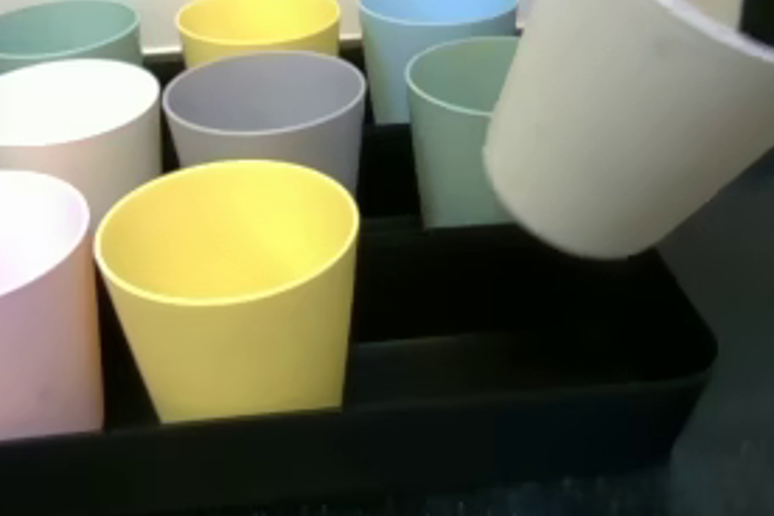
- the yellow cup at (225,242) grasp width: 0.063 m
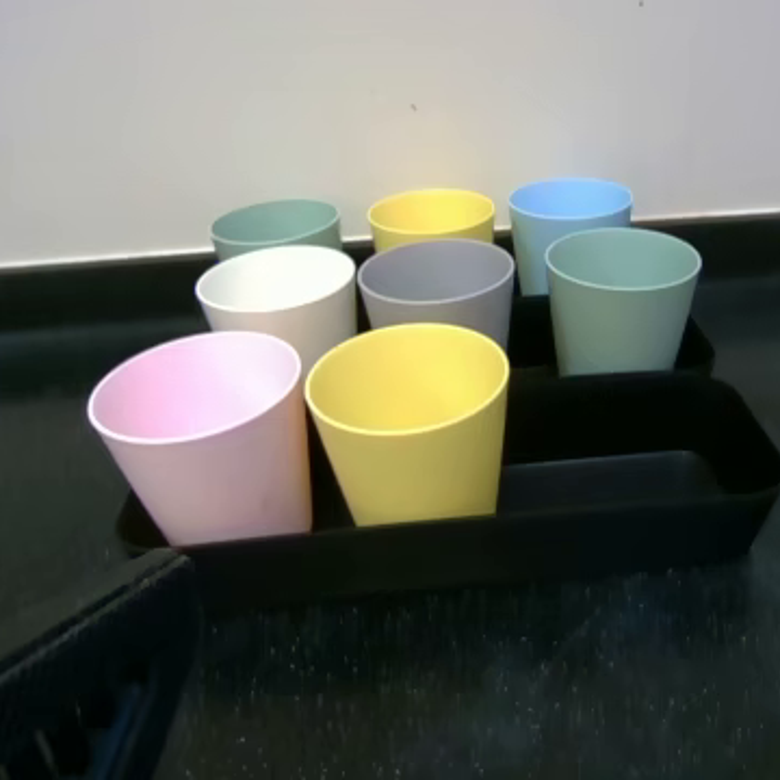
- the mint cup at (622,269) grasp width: 0.067 m
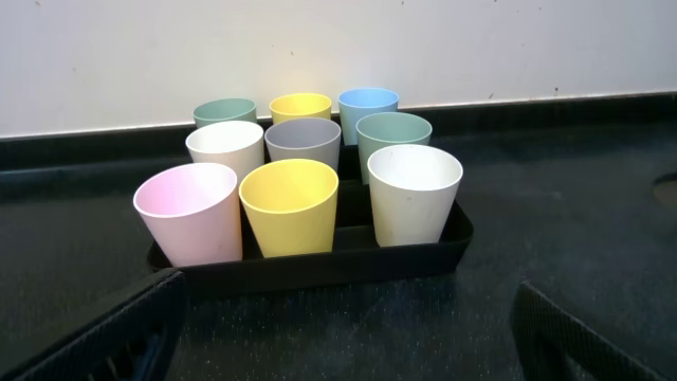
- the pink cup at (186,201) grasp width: 0.065 m
